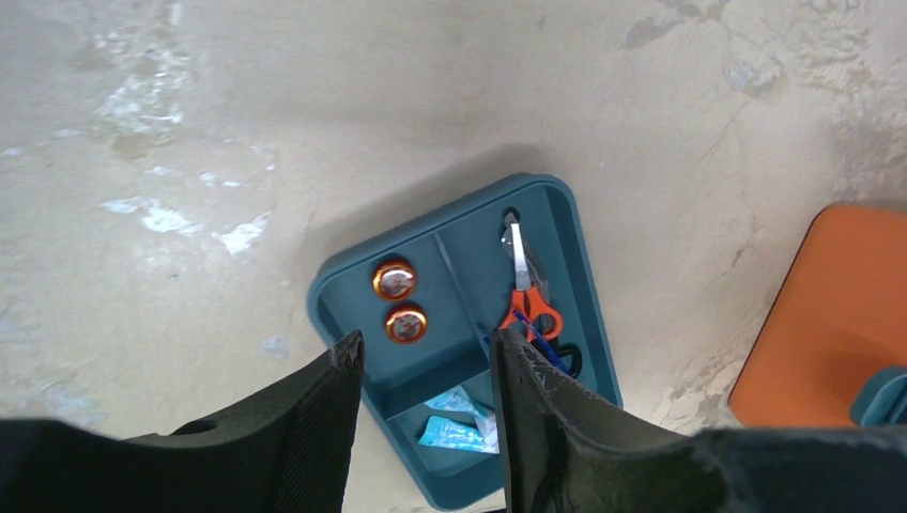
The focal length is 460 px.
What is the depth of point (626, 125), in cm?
27.6
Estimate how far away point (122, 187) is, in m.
0.213
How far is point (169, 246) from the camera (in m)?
0.230
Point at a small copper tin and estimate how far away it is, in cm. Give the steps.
Pixel: (408, 321)
Edge pixels: (385, 324), (427, 324)
Span in pixels = 427 - 385 = 42 px
Physical span: about 2.5 cm
Distance = focal length * physical span / span in pixels = 460 * 2.5 / 42 = 27.4 cm
